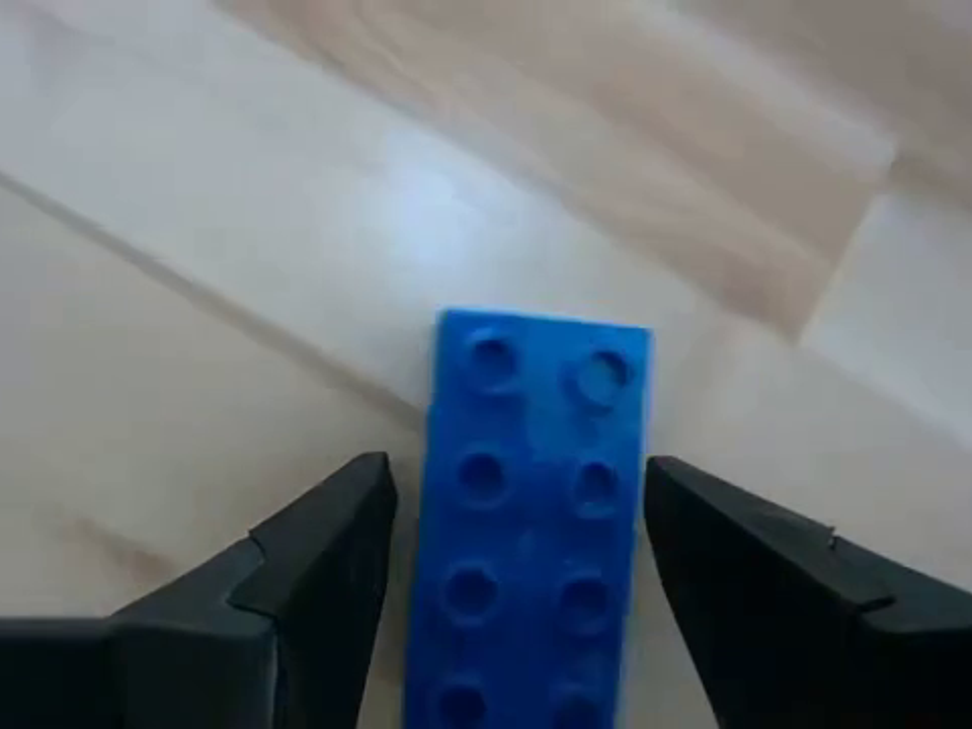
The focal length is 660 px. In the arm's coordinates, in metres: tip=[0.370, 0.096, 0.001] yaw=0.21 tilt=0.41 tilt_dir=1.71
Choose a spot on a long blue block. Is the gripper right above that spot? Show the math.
Long blue block: pixel (527, 505)
Where the gripper would land: (526, 480)
Gap right in the image ≈ -0.001 m
Gap up in the image ≈ -0.002 m
Image right, in the arm's axes = (cos(yaw), sin(yaw)) = (cos(0.21), sin(0.21)) = (0.978, 0.208)
Image up, in the arm's axes = (-sin(yaw), cos(yaw)) = (-0.208, 0.978)
Move = gap right · image right + gap up · image up = -0.001 · (0.978, 0.208) + (-0.002) · (-0.208, 0.978) = (-0.001, -0.002) m
Target = tip + move = (0.370, 0.096) + (-0.001, -0.002) = (0.369, 0.094) m
Length of the move = √((-0.001)² + (-0.002)²) = 0.002 m
Lined up (within 0.02 m)? 0.002 < 0.02, so yes
